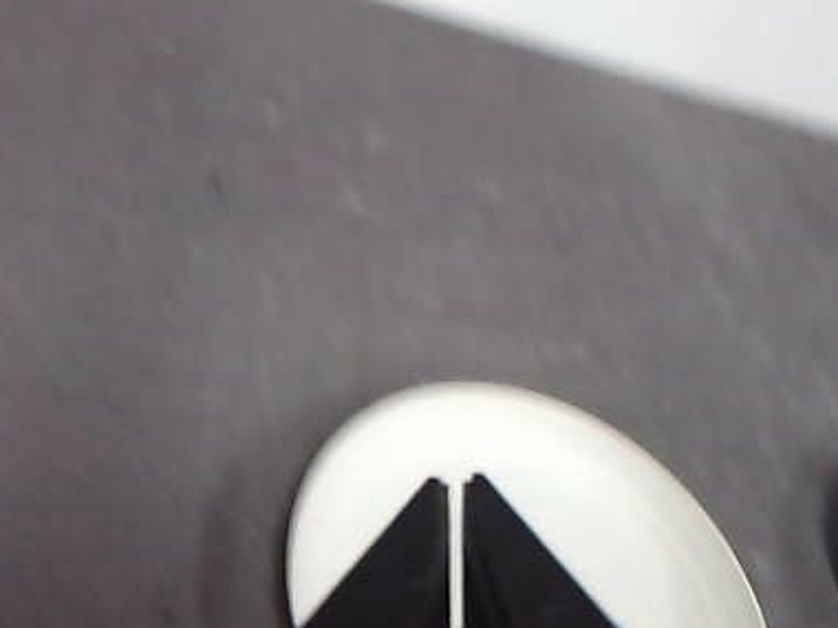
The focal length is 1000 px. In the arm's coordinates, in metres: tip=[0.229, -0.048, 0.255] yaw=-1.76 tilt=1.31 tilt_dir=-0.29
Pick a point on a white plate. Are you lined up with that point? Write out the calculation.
White plate: at (600, 501)
Spot straight below the gripper: below the picture
Error right in the picture ≈ 0.153 m
Error up in the picture ≈ 0.224 m
Picture right, in the arm's axes = (cos(yaw), sin(yaw)) = (cos(-1.76), sin(-1.76)) = (-0.188, -0.982)
Picture up, in the arm's axes = (-sin(yaw), cos(yaw)) = (0.982, -0.188)
Move = error right · picture right + error up · picture up = 0.153 · (-0.188, -0.982) + 0.224 · (0.982, -0.188) = (0.191, -0.192) m
New position = tip + move = (0.229, -0.048) + (0.191, -0.192) = (0.420, -0.240) m
Distance to move = √(0.191² + (-0.192)²) = 0.271 m
Lined up (within 0.02 m)? 0.271 ≥ 0.02, so no
